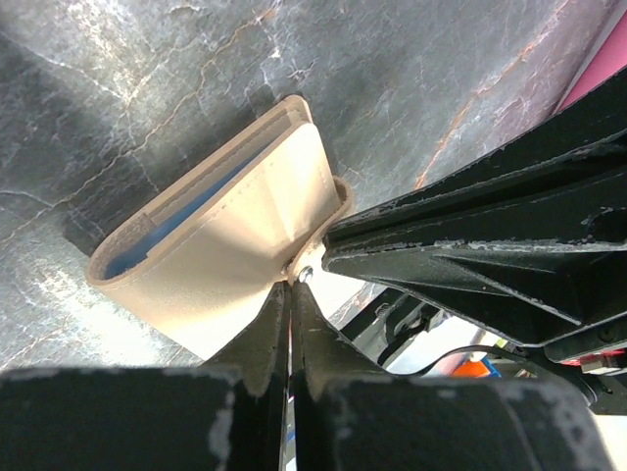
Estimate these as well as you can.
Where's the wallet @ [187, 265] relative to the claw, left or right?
Left

